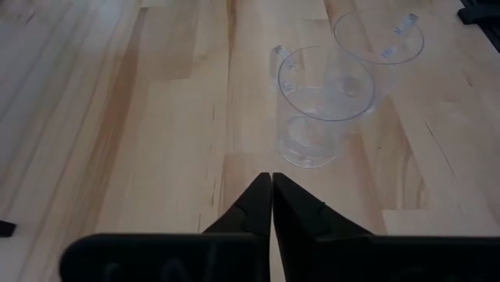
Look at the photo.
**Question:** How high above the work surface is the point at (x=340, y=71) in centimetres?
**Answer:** It's 0.0 cm up.

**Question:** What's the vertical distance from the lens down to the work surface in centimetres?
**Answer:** It's 22.4 cm up.

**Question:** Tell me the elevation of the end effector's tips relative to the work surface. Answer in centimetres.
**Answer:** I'd estimate 12.0 cm.

